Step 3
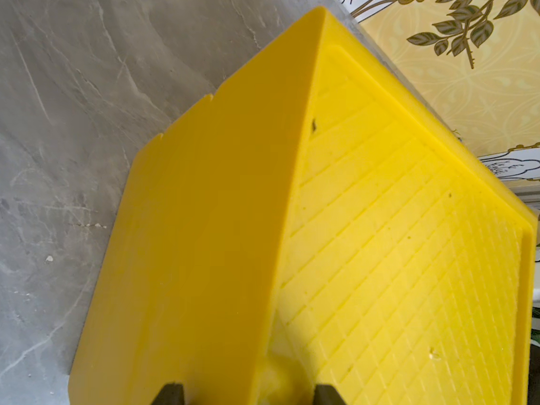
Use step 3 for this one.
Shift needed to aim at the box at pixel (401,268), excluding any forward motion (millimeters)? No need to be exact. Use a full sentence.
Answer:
To aim the arm at the box at pixel (401,268), jog it 62 mm to the right and 18 mm up.
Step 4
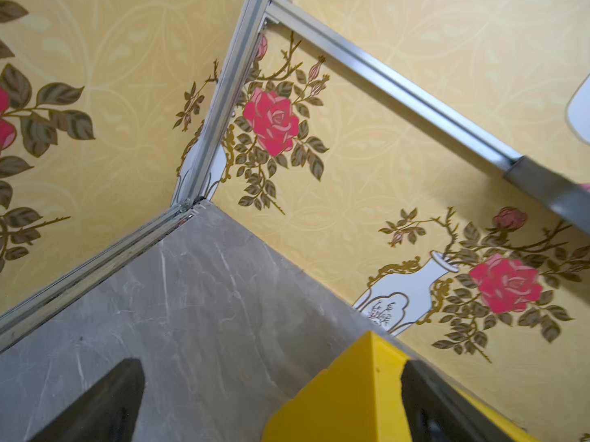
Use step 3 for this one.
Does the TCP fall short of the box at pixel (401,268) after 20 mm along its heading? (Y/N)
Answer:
Y
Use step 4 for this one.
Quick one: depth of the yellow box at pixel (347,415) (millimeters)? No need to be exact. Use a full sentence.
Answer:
The range from the camera to the yellow box at pixel (347,415) is 220 mm.
